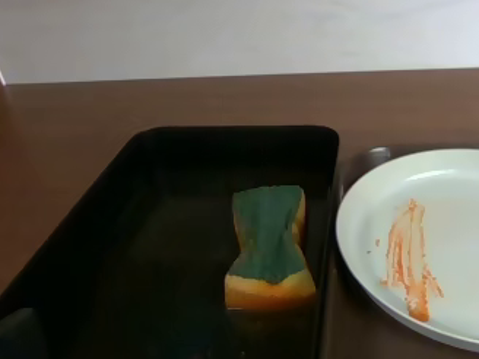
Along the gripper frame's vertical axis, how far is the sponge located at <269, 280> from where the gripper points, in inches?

4.5 in down

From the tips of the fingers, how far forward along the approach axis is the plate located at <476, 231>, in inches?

8.2 in

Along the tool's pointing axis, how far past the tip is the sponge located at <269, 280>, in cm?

15.2 cm

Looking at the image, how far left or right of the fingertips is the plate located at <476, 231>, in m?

0.138 m to the right

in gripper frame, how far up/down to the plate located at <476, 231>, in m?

0.117 m down

